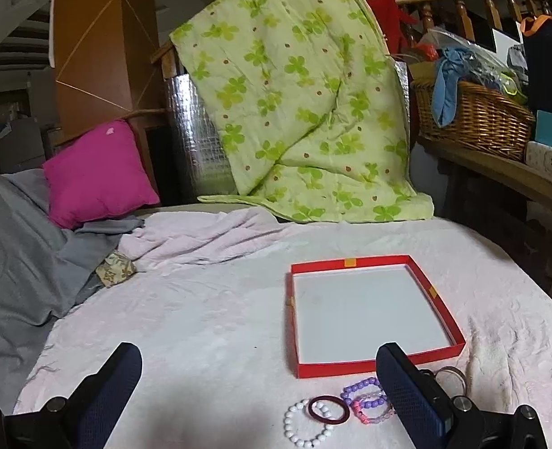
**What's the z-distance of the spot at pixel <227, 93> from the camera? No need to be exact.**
100 centimeters

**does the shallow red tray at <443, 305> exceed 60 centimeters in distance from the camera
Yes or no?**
no

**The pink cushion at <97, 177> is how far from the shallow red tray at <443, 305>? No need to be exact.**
99 centimeters

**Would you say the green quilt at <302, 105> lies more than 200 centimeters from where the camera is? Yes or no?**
no

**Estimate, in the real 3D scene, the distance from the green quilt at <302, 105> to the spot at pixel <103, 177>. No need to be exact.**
74 centimeters

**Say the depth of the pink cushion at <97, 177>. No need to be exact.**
76 centimeters

